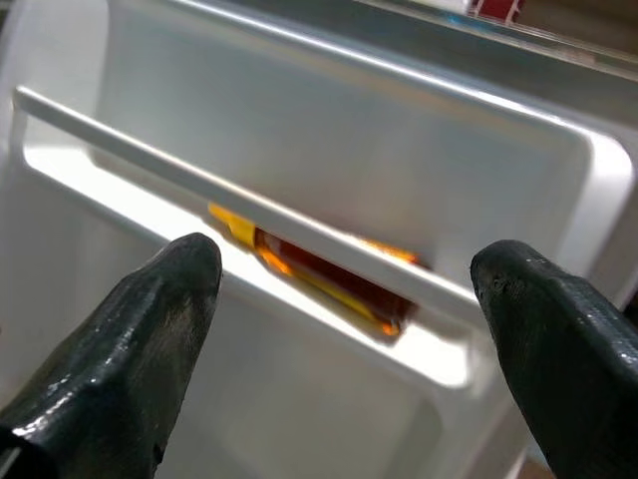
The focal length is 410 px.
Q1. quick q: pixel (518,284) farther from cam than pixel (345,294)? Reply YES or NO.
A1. NO

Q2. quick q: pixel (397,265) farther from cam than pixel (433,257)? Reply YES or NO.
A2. NO

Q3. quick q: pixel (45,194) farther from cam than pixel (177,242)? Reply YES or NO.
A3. YES

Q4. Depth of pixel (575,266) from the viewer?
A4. 168mm

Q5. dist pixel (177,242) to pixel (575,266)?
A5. 161mm

